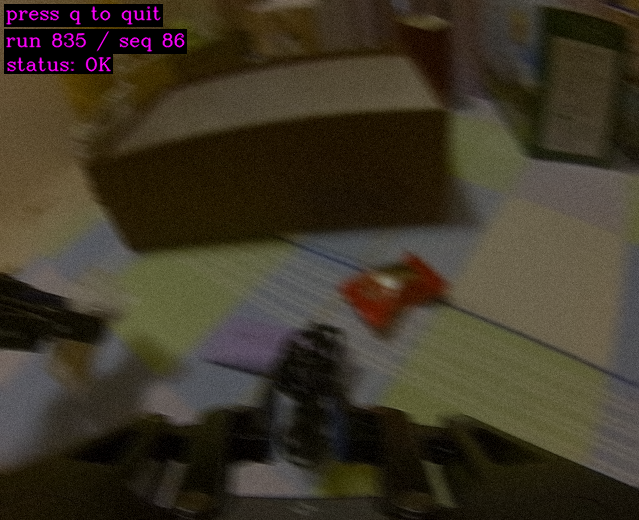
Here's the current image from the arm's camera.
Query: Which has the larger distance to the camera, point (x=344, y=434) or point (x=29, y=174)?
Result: Of point (x=344, y=434) and point (x=29, y=174), the one farther from the camera is point (x=29, y=174).
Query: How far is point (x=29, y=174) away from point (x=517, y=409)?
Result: The vector from point (x=29, y=174) to point (x=517, y=409) has a length of 188.3 cm.
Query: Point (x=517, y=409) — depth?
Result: The z-distance from the camera to point (x=517, y=409) is 21.1 cm.
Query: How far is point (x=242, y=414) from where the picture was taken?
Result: From the look of it, point (x=242, y=414) is 9.4 cm from the camera.
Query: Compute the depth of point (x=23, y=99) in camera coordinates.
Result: Point (x=23, y=99) is at a depth of 115.5 cm.
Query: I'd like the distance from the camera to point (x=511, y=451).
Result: The z-distance from the camera to point (x=511, y=451) is 7.0 cm.
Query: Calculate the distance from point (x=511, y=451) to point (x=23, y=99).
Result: Between point (x=511, y=451) and point (x=23, y=99), the distance is 186.1 cm.
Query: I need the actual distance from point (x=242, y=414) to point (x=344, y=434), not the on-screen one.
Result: Measured point to point, point (x=242, y=414) and point (x=344, y=434) are 2.8 cm apart.
